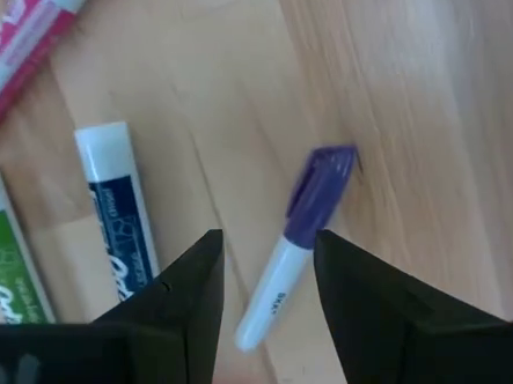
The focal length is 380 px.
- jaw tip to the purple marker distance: 1 inch
